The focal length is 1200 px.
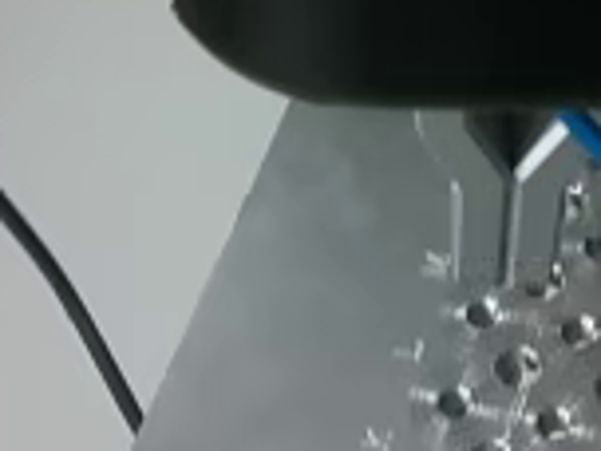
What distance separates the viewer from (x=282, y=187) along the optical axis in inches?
10.76

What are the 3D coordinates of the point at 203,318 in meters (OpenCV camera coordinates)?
(-0.021, 0.020, 0.261)

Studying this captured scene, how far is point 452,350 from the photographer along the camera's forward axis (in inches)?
9.44

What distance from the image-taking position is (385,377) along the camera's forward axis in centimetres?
24.1

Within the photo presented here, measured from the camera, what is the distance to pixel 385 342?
245 millimetres

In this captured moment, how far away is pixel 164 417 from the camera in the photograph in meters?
0.25

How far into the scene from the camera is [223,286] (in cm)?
26.4

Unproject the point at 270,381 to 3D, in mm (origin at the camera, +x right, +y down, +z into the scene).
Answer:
(-6, 32, 248)

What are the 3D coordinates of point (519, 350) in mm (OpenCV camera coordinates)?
(43, 25, 236)

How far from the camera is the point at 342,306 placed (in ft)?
0.83

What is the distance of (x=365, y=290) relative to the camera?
0.25 metres

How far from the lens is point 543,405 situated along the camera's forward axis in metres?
0.23
